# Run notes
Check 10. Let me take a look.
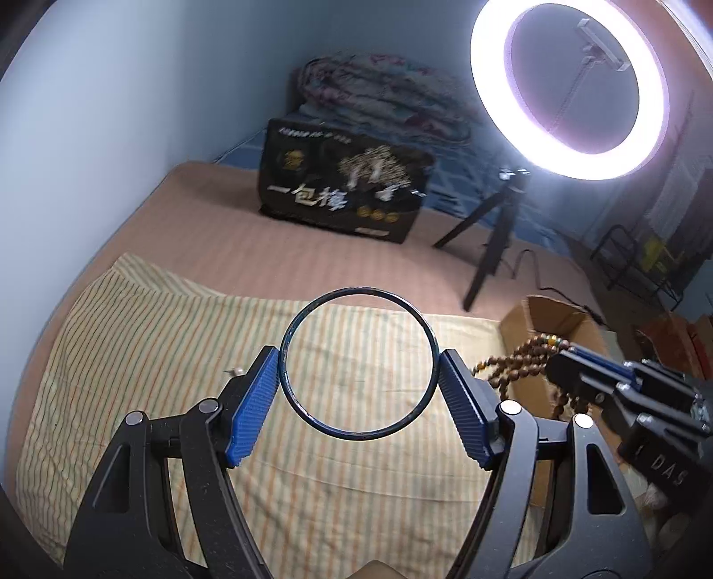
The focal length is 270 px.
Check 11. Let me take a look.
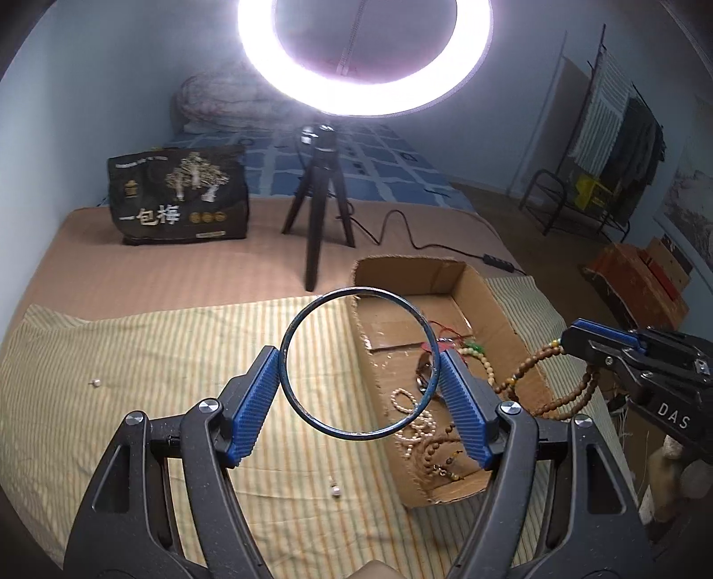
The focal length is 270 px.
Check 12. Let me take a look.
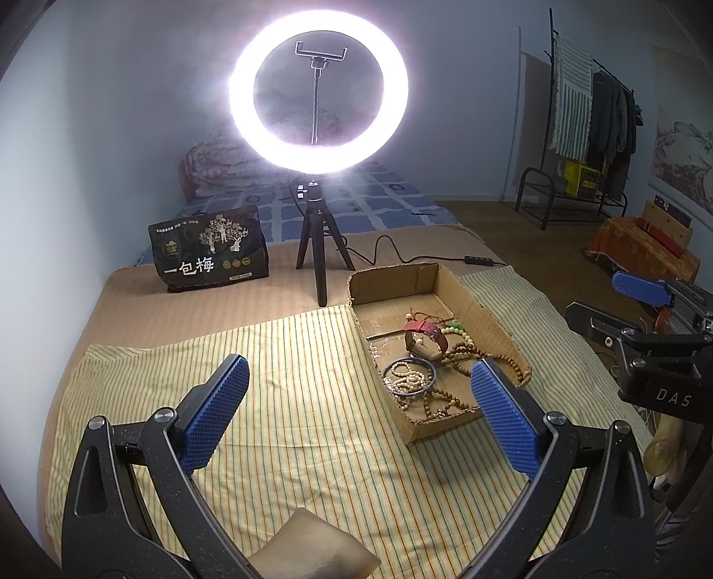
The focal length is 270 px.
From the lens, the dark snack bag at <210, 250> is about 46.9 centimetres away.
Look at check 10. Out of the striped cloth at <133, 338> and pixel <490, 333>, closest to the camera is the striped cloth at <133, 338>.
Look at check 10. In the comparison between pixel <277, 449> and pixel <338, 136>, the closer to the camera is pixel <277, 449>.
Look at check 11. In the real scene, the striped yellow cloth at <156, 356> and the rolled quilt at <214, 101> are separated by 95.4 centimetres, point to point.
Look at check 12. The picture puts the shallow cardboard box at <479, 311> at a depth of 36.7 centimetres.
